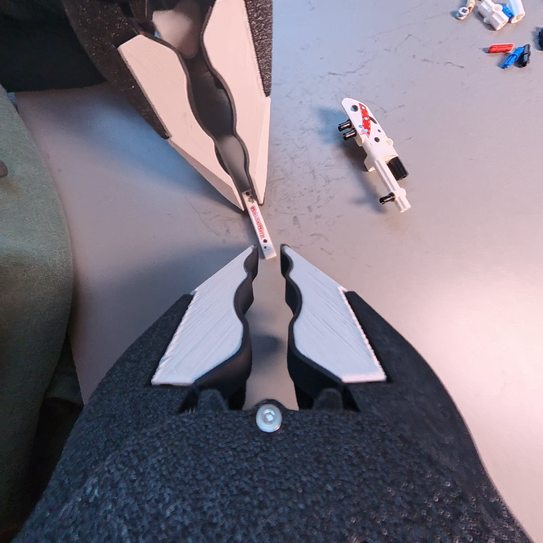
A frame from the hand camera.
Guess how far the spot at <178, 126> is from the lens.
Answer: 5.1in
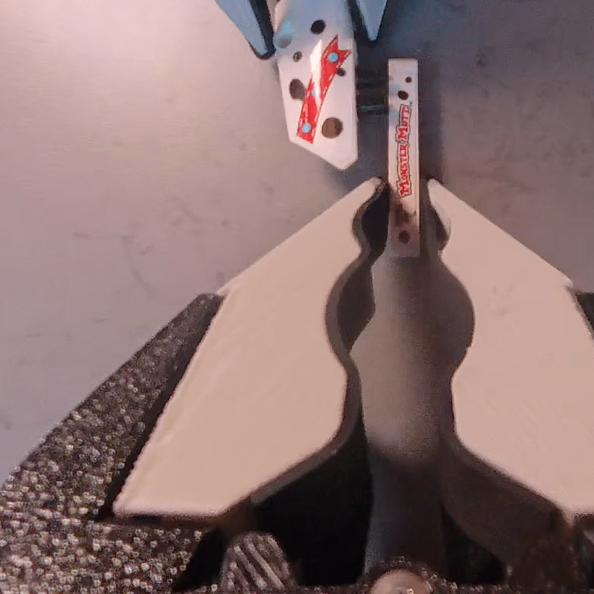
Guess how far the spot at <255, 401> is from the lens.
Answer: 3.2in
